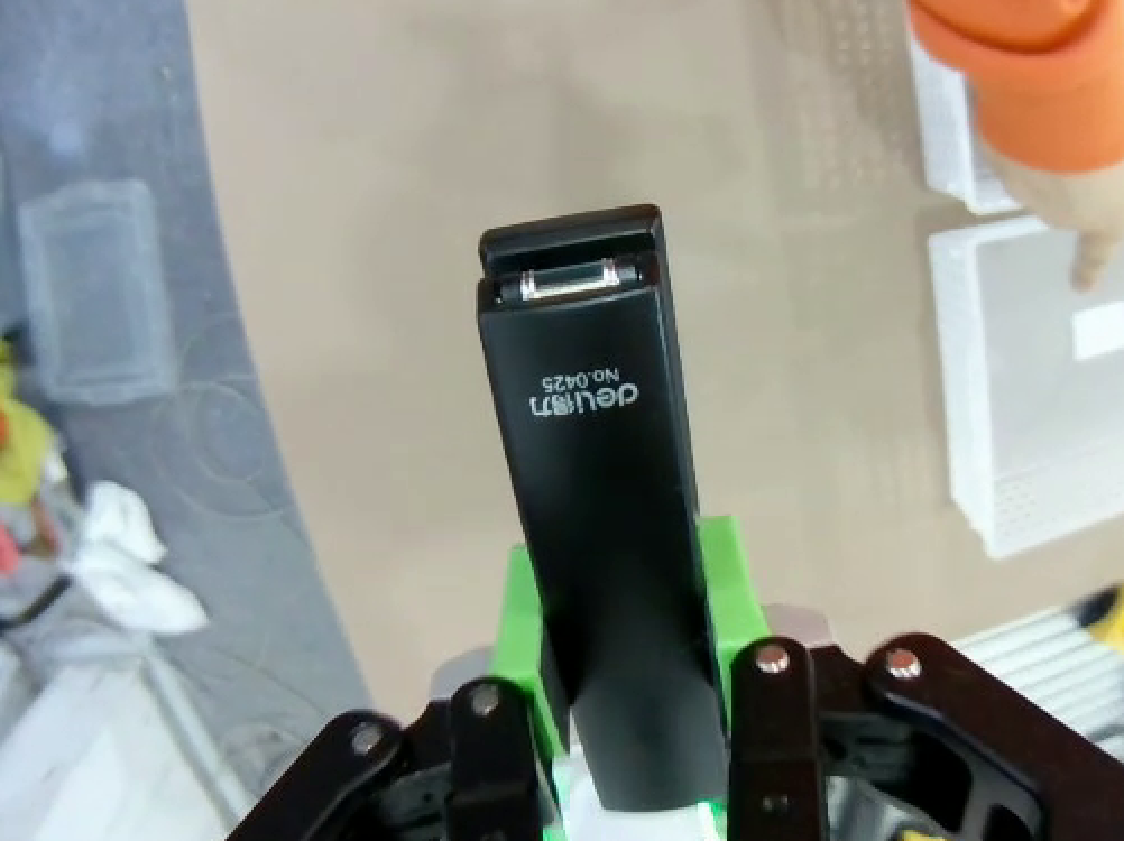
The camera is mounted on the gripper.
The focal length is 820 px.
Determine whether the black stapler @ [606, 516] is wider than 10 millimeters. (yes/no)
yes
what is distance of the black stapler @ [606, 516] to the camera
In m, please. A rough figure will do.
approx. 0.12 meters
